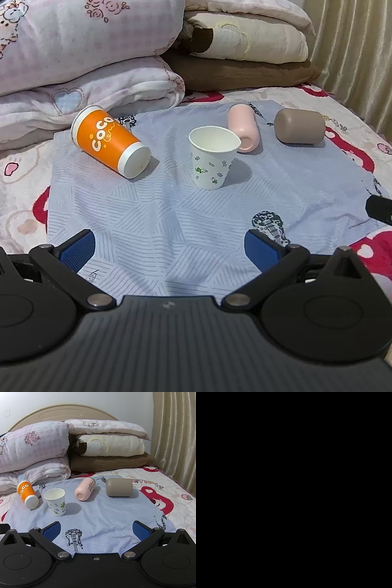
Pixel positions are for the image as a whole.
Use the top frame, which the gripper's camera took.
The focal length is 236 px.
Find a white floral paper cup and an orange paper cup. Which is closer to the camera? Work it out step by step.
White floral paper cup: pixel (212, 162), depth ≈ 32.4 cm
Orange paper cup: pixel (109, 141), depth ≈ 35.7 cm
Depths: 32.4 < 35.7
Closer to the camera: white floral paper cup
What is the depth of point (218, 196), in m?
0.356
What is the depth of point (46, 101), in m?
0.441
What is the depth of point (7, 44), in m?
0.310
